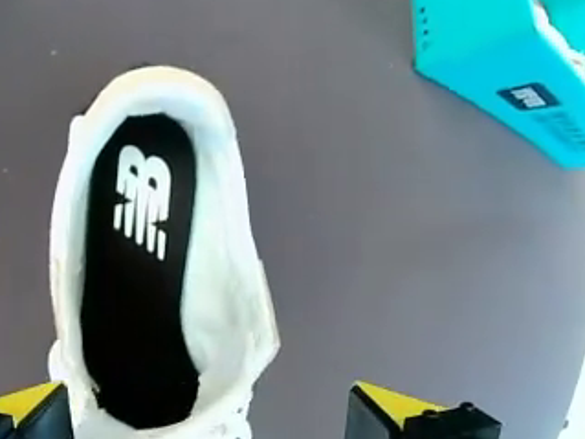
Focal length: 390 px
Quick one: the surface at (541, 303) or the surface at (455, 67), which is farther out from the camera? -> the surface at (541, 303)
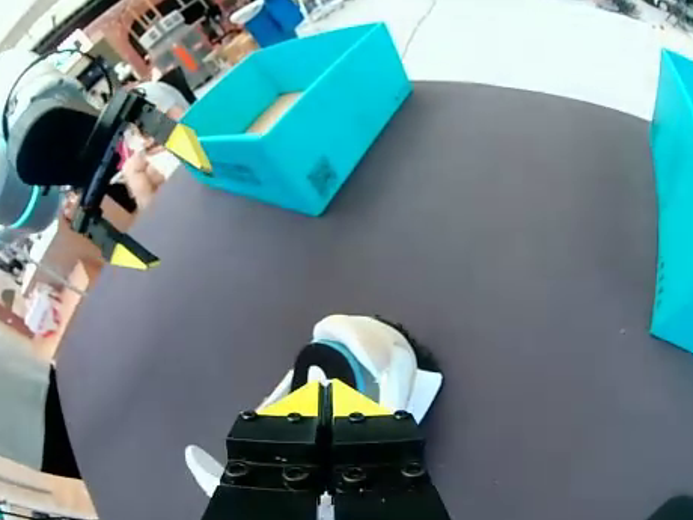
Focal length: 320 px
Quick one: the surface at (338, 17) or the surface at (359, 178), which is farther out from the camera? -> the surface at (338, 17)
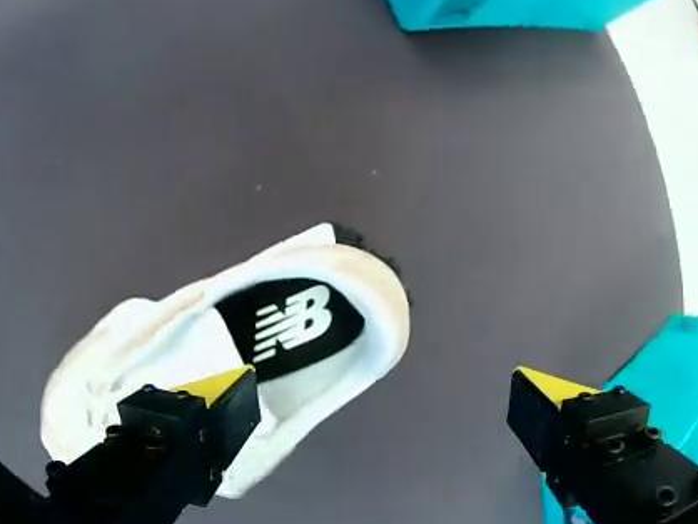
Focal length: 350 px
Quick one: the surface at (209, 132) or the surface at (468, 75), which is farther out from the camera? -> the surface at (468, 75)
